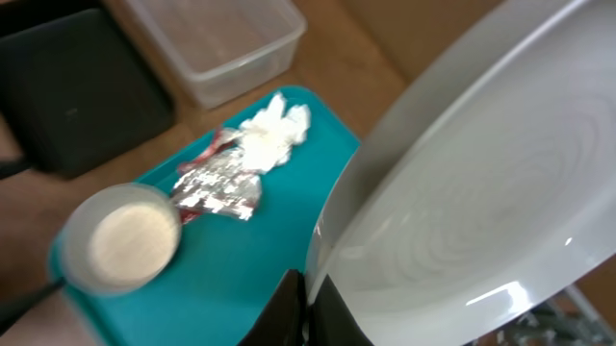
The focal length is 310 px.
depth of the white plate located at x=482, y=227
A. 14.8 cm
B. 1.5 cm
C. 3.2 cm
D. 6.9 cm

A

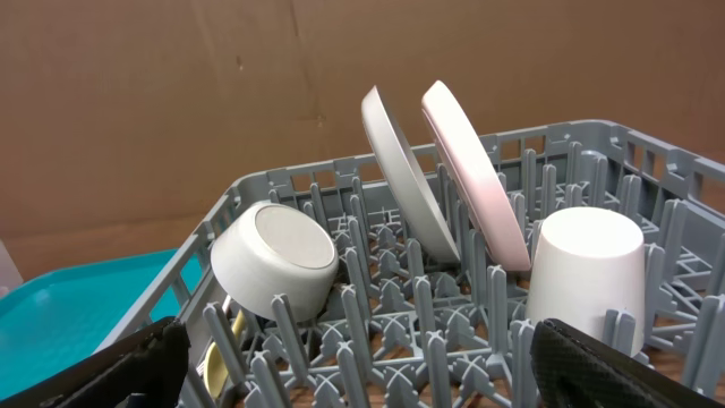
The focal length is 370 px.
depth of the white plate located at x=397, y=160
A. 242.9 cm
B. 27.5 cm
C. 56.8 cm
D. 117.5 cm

B

